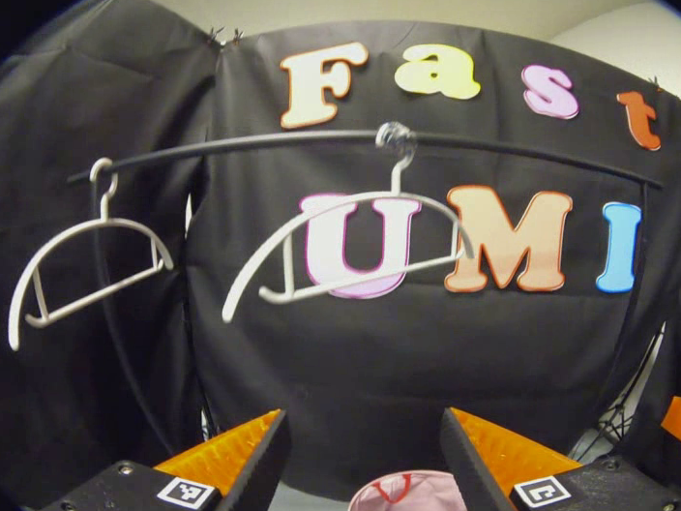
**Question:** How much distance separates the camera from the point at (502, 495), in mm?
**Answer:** It's roughly 57mm from the lens.

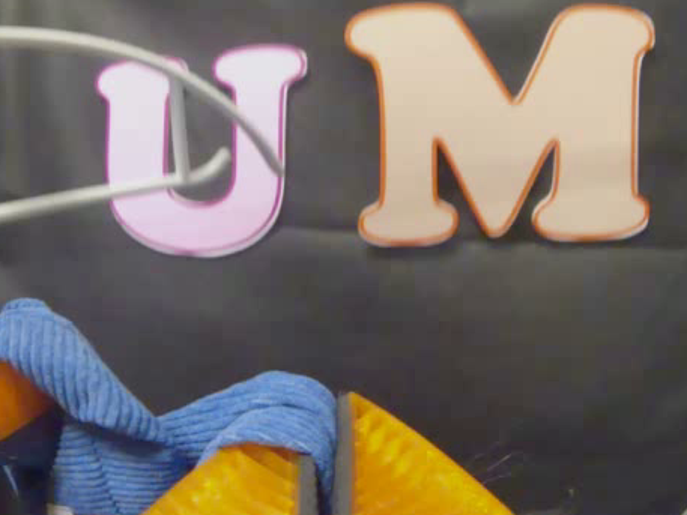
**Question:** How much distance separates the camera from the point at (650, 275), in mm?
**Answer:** It's roughly 515mm from the lens.

